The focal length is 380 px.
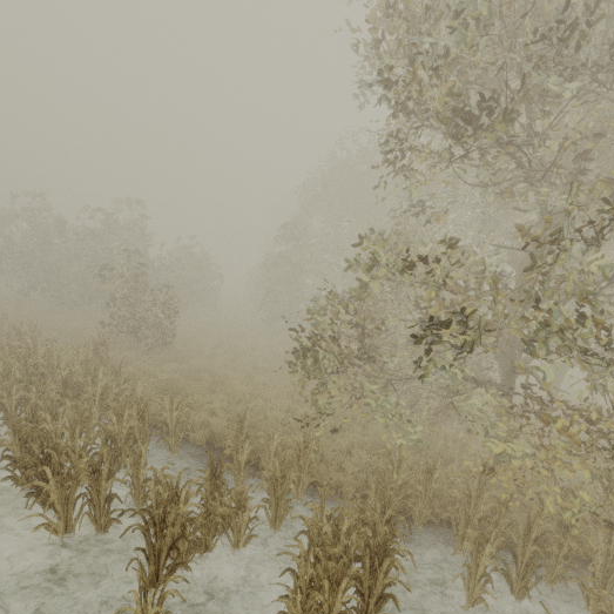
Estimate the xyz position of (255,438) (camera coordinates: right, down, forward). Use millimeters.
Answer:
(-1428, 3624, 10050)

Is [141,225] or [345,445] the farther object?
[141,225]

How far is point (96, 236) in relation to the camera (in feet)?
75.3

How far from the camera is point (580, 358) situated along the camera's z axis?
184 inches

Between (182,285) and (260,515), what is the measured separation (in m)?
21.6

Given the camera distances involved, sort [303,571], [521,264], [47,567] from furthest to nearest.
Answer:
[521,264] > [47,567] > [303,571]

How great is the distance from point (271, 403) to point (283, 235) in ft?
41.6

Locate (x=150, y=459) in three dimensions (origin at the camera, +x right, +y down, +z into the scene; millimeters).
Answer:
(-3850, 3772, 8939)

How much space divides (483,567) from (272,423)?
6.30 meters

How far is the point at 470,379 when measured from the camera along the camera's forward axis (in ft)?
28.5

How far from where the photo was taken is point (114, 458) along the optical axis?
25.5 ft

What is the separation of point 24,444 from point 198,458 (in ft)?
12.3

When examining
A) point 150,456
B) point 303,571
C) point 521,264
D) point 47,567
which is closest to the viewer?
point 303,571

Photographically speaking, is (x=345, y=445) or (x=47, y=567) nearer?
(x=47, y=567)

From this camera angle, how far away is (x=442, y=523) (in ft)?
25.8

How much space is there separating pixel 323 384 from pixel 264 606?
400 centimetres

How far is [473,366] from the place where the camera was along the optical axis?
10.6m

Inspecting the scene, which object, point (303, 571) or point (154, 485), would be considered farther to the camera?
point (154, 485)

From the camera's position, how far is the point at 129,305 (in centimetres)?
1675

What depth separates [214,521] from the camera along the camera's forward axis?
20.0ft

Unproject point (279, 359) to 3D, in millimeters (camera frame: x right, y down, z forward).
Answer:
(-1343, 2626, 18146)

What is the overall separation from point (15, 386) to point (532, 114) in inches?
475

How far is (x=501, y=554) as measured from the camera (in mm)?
7218
